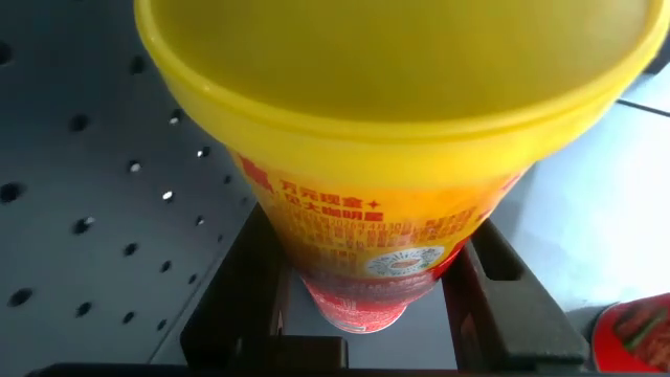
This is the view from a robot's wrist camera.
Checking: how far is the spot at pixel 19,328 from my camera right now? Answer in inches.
about 4.4 in
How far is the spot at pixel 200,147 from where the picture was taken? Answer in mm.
about 156 mm
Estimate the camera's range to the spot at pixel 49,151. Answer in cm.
about 10.1 cm
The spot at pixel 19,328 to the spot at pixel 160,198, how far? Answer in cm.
about 6.1 cm
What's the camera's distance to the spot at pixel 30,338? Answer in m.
about 0.115 m
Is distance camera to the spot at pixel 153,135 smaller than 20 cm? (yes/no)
yes
